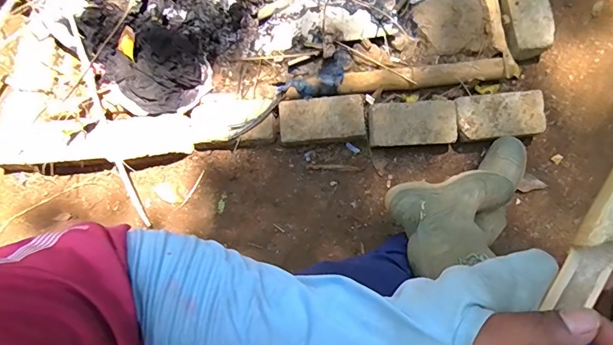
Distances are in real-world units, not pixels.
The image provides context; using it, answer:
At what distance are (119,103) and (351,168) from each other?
66.0 cm

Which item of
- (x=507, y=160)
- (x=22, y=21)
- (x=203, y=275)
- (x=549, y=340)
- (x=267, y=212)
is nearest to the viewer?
(x=549, y=340)

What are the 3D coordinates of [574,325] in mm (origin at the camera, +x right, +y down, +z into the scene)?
(136, 78, 210)

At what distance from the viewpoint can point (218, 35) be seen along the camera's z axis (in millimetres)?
1172

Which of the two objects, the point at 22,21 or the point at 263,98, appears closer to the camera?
the point at 263,98

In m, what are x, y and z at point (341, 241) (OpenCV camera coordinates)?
(0.088, 0.174, 1.056)

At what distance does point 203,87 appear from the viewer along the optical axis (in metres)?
1.134

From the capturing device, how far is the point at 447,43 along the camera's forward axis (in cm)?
109.4

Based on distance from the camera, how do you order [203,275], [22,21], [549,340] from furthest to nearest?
1. [22,21]
2. [203,275]
3. [549,340]

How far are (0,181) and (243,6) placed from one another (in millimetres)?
858

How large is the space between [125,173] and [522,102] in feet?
3.409

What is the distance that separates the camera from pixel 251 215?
1.095 meters

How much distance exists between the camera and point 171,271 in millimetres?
293

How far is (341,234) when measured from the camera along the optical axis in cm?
106.3

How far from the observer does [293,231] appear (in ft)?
3.497

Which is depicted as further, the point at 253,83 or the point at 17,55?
the point at 17,55

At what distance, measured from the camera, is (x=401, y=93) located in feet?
3.639

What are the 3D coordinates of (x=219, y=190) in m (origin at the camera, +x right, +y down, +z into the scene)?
(-0.229, 0.047, 1.111)

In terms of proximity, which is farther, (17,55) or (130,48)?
(17,55)

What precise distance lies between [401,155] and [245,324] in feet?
2.969

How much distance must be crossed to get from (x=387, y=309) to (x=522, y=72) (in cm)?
110.9

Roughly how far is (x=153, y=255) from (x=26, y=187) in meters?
1.165

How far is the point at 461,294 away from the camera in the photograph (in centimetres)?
22.7
